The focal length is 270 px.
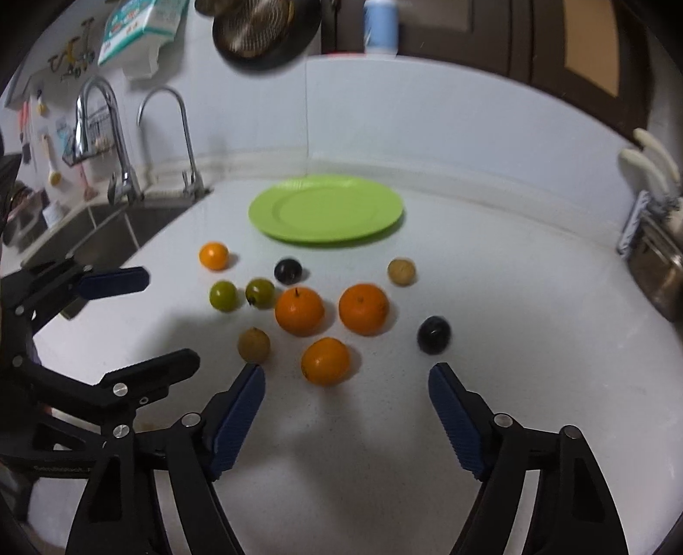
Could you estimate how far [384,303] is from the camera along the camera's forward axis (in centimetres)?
20.4

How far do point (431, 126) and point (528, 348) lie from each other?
14.85 inches

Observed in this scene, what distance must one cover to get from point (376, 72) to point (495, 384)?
47.0 centimetres

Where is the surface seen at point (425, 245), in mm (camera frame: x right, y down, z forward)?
(105, -40, 322)

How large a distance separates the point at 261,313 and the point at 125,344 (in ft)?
0.51

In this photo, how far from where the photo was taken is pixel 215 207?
1.385ft

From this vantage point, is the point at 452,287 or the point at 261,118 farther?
the point at 261,118

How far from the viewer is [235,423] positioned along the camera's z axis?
7.4cm

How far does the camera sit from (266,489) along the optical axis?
0.12 meters

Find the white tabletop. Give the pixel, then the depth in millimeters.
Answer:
(516, 341), 206 millimeters

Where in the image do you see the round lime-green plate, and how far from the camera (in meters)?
(326, 209), 0.383 meters

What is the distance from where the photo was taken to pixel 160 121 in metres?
0.48

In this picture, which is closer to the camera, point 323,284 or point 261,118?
point 323,284

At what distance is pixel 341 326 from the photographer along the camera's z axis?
224 millimetres

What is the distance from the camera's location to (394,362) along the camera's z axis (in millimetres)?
196

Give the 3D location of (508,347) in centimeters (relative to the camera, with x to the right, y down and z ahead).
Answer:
(15.1, 6.2, 20.1)

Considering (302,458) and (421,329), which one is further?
(421,329)

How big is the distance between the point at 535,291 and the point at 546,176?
27.6 centimetres

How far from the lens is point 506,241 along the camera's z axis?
0.34 meters
